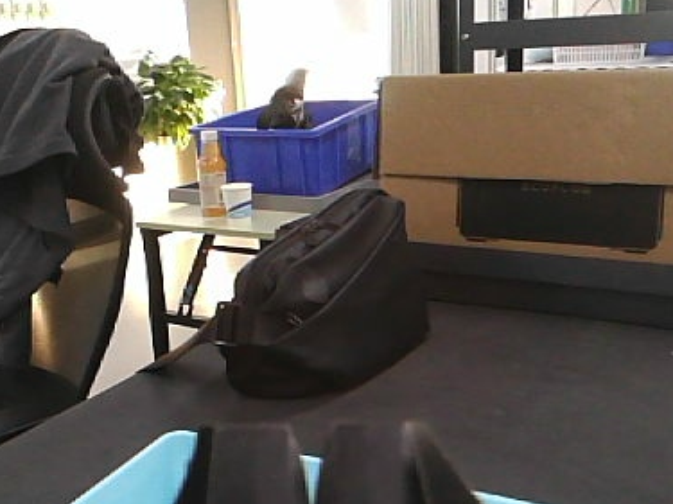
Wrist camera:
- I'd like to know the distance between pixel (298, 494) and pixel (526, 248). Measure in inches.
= 43.9
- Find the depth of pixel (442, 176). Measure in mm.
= 1205
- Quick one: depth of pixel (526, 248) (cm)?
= 118.4
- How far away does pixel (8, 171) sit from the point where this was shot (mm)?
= 1365
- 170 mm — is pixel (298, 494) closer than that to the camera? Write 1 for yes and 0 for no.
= 1
